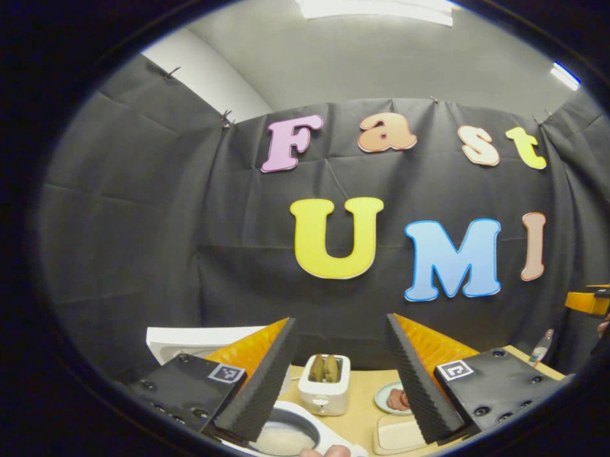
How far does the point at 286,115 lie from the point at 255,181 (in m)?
0.472

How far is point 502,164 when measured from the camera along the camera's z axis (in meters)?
0.493

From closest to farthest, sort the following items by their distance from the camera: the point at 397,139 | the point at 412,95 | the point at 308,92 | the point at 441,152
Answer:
the point at 441,152
the point at 397,139
the point at 412,95
the point at 308,92

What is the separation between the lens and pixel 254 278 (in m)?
0.810

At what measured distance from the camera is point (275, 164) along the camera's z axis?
0.910 metres

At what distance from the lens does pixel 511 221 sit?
0.456m

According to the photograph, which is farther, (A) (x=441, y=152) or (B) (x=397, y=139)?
(B) (x=397, y=139)

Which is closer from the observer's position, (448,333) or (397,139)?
(448,333)

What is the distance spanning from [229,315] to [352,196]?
2.677ft

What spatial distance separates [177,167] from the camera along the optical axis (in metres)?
0.807

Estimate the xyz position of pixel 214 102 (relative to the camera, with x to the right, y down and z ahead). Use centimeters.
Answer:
(-85.3, -122.7, 131.5)

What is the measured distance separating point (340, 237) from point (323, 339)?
465 millimetres

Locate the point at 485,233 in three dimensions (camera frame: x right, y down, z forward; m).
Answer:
(0.620, 0.020, 0.496)

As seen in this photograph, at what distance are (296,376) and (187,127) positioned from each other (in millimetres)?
1385

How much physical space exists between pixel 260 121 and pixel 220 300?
3.587 feet

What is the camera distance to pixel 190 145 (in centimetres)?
85.8

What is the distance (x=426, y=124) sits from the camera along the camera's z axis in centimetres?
65.8

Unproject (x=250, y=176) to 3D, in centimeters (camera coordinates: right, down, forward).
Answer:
(-27.0, -28.4, 93.1)

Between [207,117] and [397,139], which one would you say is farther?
[207,117]

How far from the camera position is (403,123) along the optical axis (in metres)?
0.698

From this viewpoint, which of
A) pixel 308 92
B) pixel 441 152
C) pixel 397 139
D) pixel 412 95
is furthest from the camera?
pixel 308 92

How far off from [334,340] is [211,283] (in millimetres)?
631

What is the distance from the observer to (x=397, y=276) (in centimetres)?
62.6
